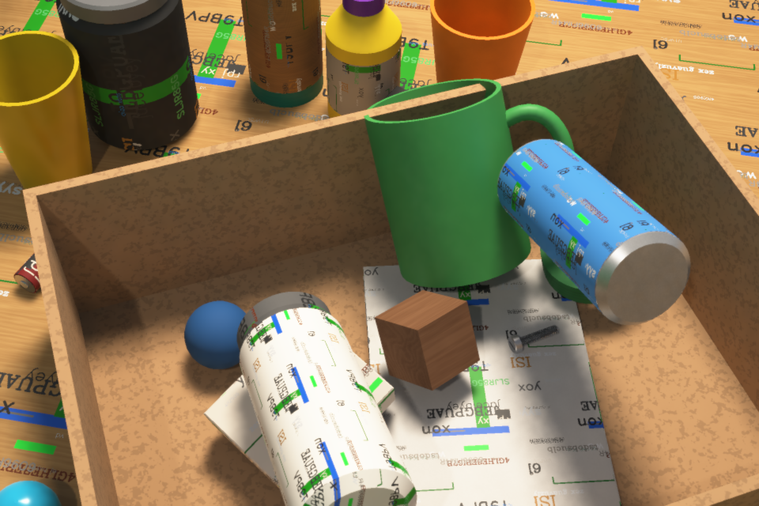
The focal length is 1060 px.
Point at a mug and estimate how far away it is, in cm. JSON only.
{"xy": [453, 186], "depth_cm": 62.2}
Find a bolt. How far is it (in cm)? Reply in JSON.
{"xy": [530, 338], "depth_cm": 66.5}
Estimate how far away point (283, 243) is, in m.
0.712
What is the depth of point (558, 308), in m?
0.690
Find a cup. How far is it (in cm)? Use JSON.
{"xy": [48, 121], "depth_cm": 69.6}
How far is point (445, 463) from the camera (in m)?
0.619
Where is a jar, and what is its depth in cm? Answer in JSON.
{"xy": [317, 408], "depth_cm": 50.9}
